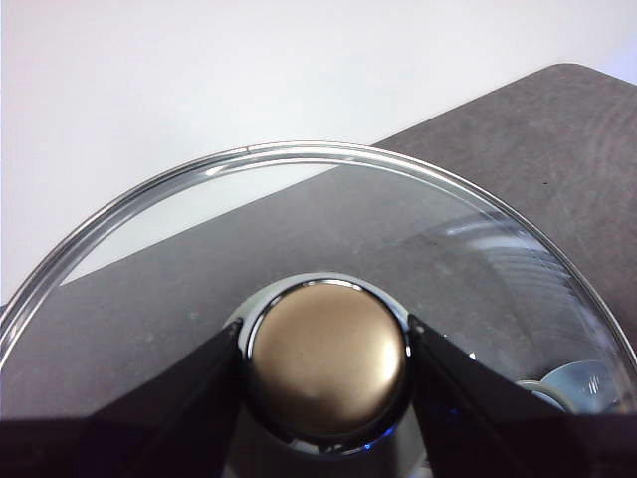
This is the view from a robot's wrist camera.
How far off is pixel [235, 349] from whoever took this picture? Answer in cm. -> 11.0
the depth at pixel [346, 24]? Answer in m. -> 0.716
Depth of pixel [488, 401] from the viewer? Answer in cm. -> 8.6
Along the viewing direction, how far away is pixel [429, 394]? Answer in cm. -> 10.4
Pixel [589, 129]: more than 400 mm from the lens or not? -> yes
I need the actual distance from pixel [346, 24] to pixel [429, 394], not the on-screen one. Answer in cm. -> 71.8
